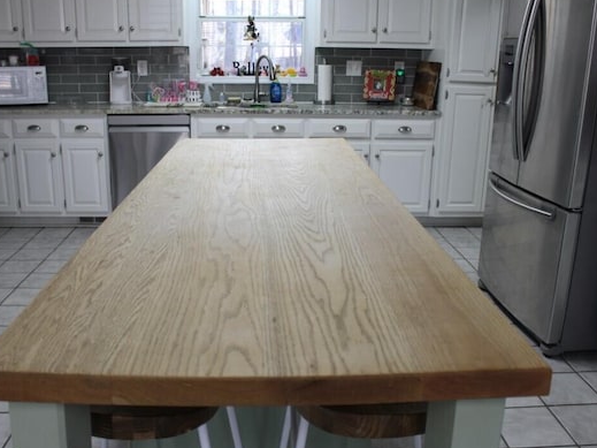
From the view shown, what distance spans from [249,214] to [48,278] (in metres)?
2.40

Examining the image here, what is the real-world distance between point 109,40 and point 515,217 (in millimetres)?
3248

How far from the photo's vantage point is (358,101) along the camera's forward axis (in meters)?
5.25

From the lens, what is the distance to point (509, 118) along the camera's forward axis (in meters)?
3.21

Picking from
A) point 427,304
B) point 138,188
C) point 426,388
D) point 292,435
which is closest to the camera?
point 426,388

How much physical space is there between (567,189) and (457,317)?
1826 millimetres

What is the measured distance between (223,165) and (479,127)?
279 centimetres

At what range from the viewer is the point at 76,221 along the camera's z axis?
15.9 feet

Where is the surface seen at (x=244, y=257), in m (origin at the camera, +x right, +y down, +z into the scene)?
(-0.12, 0.07, 1.41)

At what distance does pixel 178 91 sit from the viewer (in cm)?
513

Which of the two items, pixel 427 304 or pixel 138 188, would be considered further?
pixel 138 188

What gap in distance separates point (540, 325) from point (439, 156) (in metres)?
2.08

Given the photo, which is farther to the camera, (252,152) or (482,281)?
(482,281)

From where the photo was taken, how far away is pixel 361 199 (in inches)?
76.7

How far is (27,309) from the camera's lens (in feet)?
3.71

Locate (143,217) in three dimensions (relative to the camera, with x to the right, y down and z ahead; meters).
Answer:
(-0.42, -0.02, 1.71)

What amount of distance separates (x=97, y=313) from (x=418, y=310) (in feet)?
1.89

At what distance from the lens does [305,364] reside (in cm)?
95

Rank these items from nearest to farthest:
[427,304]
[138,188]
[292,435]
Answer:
[427,304], [292,435], [138,188]

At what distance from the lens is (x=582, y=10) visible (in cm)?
259

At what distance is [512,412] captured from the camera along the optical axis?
2481mm

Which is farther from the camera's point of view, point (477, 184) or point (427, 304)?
point (477, 184)

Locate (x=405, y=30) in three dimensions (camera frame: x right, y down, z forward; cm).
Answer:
(81, -146, 481)
